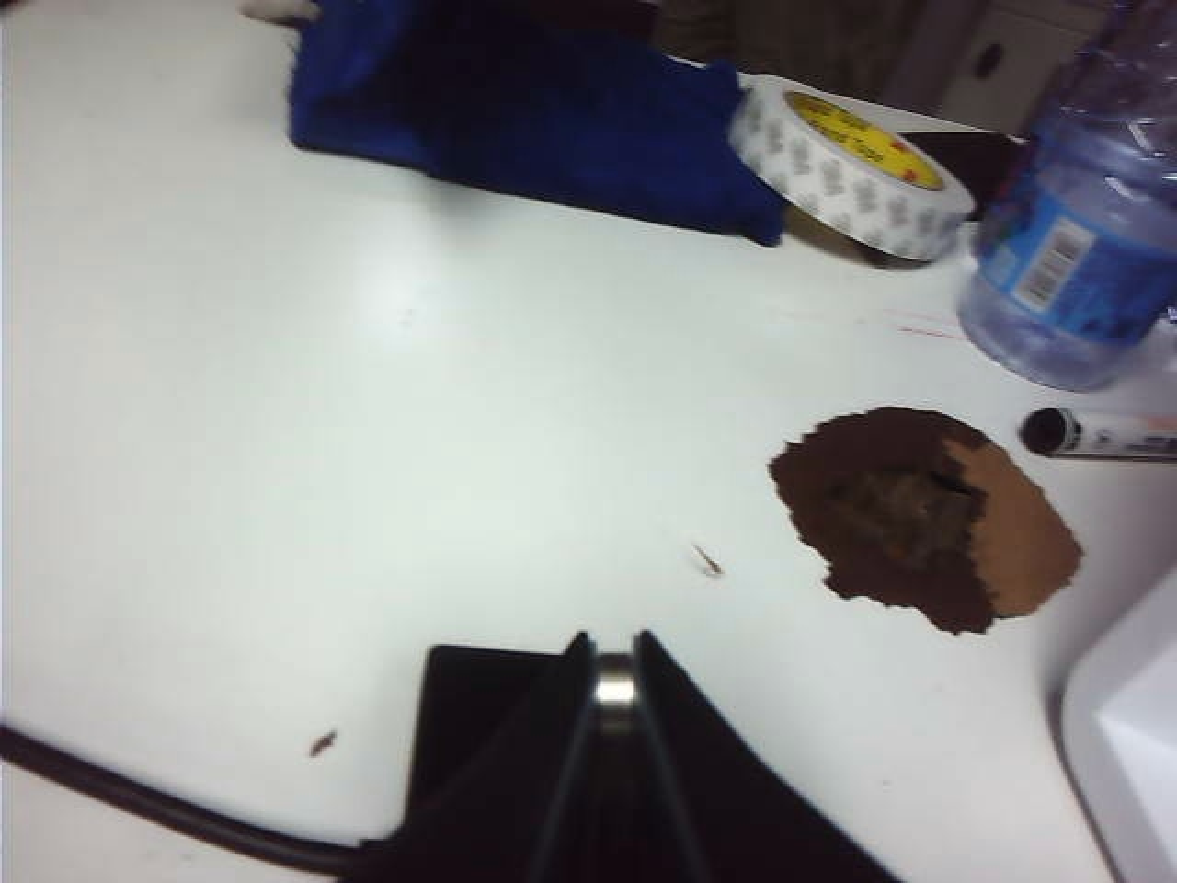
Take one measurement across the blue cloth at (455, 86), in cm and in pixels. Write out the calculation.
True size ≈ 21.7 cm
Opposite edges: (300, 51), (731, 149)
Apparent size = √((731 − 300)² + (149 − 51)²) = 442 px
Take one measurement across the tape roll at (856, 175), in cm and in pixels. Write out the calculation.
True size ≈ 11.3 cm
Opposite edges: (736, 114), (954, 228)
Apparent size = √((954 − 736)² + (228 − 114)²) = 246 px
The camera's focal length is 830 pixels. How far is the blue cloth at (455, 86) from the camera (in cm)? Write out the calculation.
Distance from the camera = focal length × true size / apparent size = 830 × 21.7 / 442 = 40.7 cm
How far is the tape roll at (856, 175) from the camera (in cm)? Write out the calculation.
Distance from the camera = focal length × true size / apparent size = 830 × 11.3 / 246 = 38.1 cm
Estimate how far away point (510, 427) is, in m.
0.245
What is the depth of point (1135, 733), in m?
0.183
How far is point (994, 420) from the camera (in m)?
0.312
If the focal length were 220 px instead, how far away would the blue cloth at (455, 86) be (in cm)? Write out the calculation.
Distance from the camera = focal length × true size / apparent size = 220 × 21.7 / 442 = 10.8 cm
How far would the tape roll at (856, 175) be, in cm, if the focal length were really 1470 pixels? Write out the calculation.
Distance from the camera = focal length × true size / apparent size = 1470 × 11.3 / 246 = 67.5 cm
